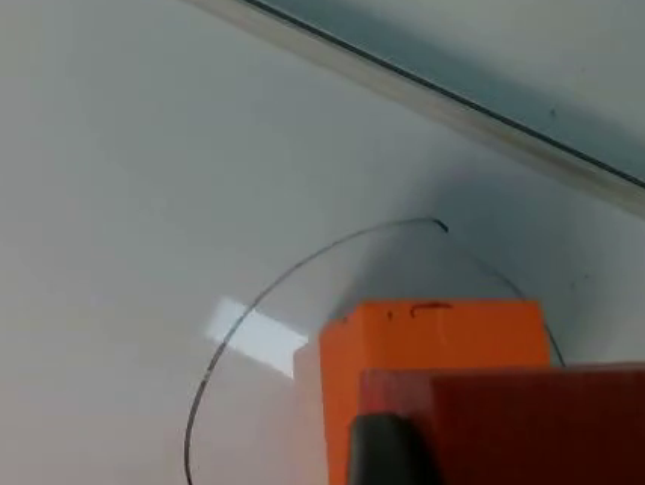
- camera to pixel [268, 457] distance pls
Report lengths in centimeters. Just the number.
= 28.0
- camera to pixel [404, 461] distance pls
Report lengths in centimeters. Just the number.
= 10.0
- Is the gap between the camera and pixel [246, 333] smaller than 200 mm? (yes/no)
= no
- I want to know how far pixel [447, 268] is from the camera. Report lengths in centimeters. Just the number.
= 30.8
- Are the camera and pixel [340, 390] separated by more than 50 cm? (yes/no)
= no
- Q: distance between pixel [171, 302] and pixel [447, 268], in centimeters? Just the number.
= 9.1
